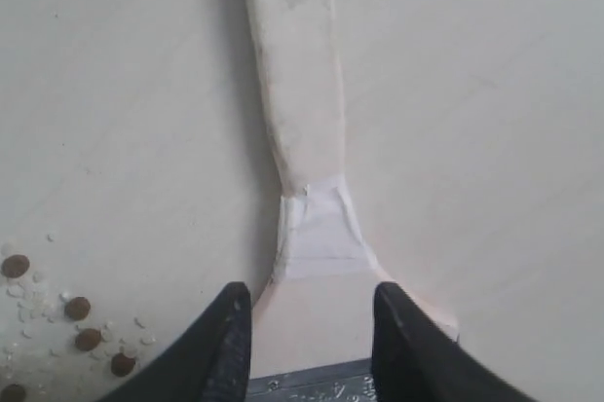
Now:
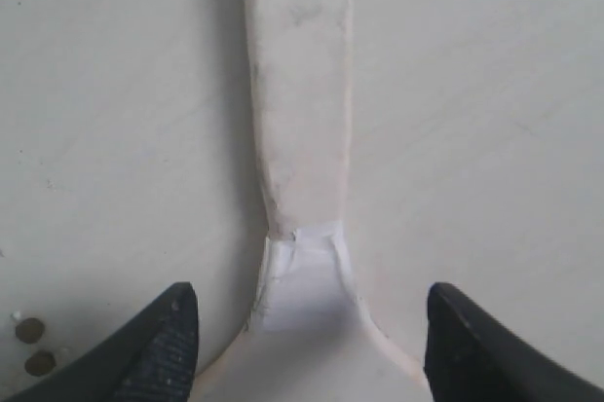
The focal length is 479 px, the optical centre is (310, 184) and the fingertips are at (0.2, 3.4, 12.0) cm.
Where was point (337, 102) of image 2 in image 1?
[330, 70]
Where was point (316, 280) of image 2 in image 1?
[328, 227]
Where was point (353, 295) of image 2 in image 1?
[360, 239]
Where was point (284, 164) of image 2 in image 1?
[292, 128]
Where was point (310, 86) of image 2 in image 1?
[306, 58]
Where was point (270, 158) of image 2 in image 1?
[279, 124]
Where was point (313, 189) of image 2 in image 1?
[317, 147]
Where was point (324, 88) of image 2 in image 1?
[318, 59]
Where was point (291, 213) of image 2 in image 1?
[301, 171]
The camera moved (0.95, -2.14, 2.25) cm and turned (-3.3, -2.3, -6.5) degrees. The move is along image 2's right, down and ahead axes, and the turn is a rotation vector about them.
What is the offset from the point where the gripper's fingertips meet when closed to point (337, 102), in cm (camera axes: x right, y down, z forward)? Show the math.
Match in image 1: (330, 70)
Lens distortion: small
Without the rotation = (330, 70) rotated by (3.3, 2.3, 6.5) degrees = (364, 44)
Parallax in y = 44 − 102 = -58 px
Pixels from centre = 44 − 184 = -140 px
Depth = (focal length × move down − pixels from centre × move ahead) ÷ parallax = (479 × (-2.14) − (-140) × 2.25) ÷ (-58) = (-1025.06 − (-315)) ÷ (-58) = -710.06 ÷ (-58) = 12.2 cm
Right of the camera = (x − centre x) × depth ÷ focal length = (337 − 310) × 12.2 ÷ 479 = 0.7 cm
Down from the camera = (y − centre y) × depth ÷ focal length = (102 − 184) × 12.2 ÷ 479 = -2.1 cm
Offset = (right, down, depth) − fingertips = (0.7, -2.1, 12.2) − (0.2, 3.4, 12.0) = (0.5, -5.5, 0.2) cm
Is that point where the fingertips would close? no
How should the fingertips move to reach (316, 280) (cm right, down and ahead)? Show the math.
Match in image 1: (328, 227)
Lens distortion: small
Without the rotation = (328, 227) rotated by (3.3, 2.3, 6.5) degrees = (344, 202)
Parallax in y = 202 − 280 = -78 px
Pixels from centre = 202 − 184 = 18 px
Depth = (focal length × move down − pixels from centre × move ahead) ÷ parallax = (479 × (-2.14) − 18 × 2.25) ÷ (-78) = (-1025.06 − 40.5) ÷ (-78) = -1065.56 ÷ (-78) = 13.7 cm
Right of the camera = (x − centre x) × depth ÷ focal length = (316 − 310) × 13.7 ÷ 479 = 0.2 cm
Down from the camera = (y − centre y) × depth ÷ focal length = (280 − 184) × 13.7 ÷ 479 = 2.7 cm
Offset = (right, down, depth) − fingertips = (0.2, 2.7, 13.7) − (0.2, 3.4, 12.0) = (0.0, -0.7, 1.7) cm
Is that point where the fingertips would close? no
